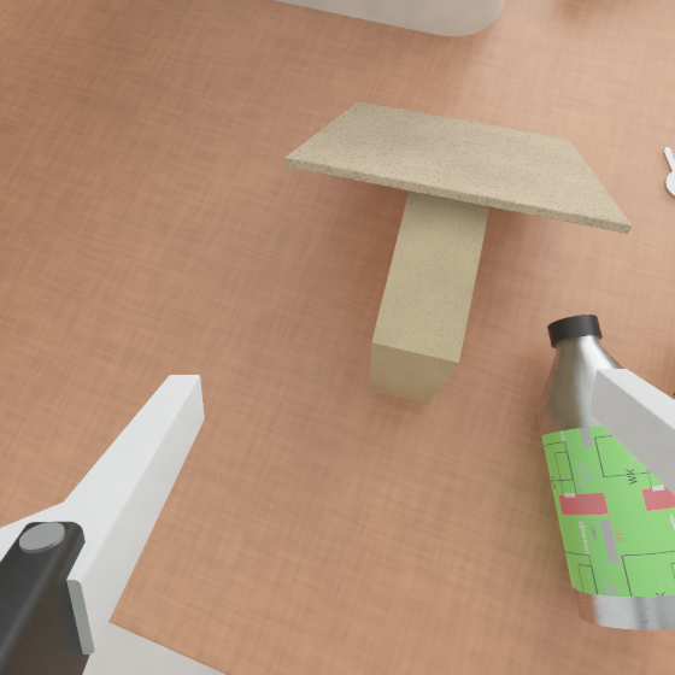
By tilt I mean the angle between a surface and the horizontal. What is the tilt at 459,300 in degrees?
0
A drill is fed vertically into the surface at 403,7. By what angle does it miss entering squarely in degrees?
90
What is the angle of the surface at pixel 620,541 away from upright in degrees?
64
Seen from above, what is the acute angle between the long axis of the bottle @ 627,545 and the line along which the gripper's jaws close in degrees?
86
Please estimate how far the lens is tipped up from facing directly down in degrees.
17
